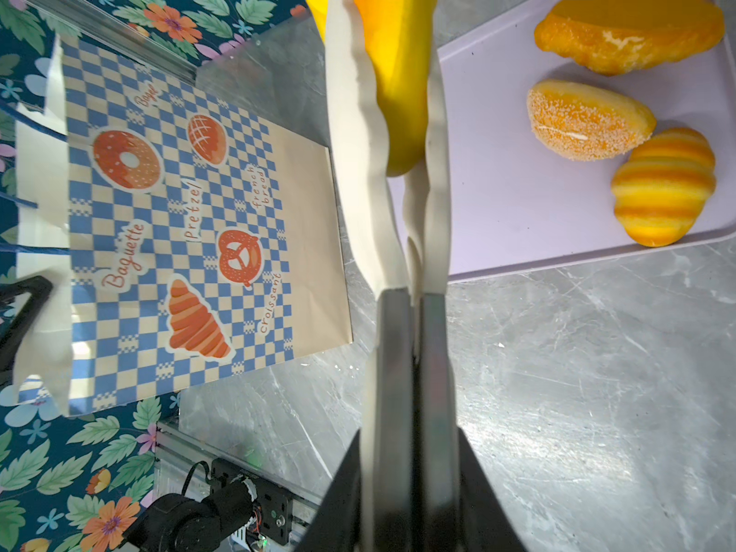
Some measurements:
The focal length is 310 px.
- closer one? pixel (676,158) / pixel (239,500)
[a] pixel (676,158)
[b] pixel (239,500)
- a
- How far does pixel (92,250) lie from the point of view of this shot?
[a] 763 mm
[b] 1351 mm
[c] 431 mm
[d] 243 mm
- d
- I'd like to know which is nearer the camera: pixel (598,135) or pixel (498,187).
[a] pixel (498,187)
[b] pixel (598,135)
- b
